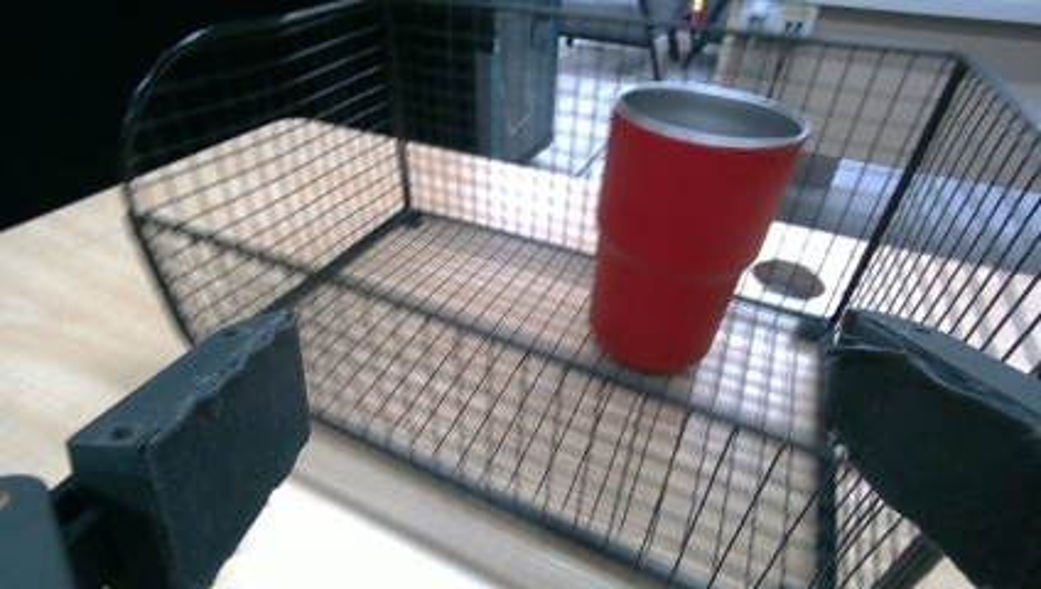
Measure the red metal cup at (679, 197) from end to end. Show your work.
Actual size ≈ 14.9 cm
Opposite edges: (615, 359), (723, 90)
Size in pixels = sqrt((723 - 615)^2 + (359 - 90)^2) = 290 px
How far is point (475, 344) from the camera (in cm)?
32.0
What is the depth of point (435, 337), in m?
0.321
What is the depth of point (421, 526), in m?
0.228
